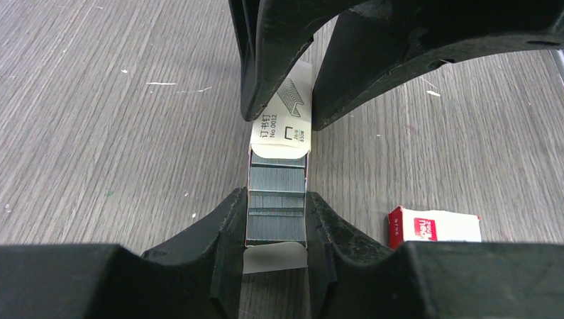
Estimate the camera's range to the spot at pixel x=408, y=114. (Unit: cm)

18.8 centimetres

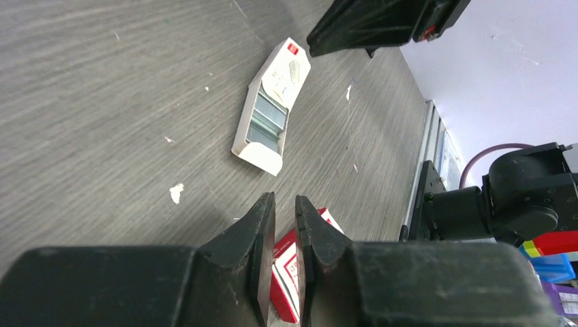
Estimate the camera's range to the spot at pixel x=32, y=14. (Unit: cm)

11.9 centimetres

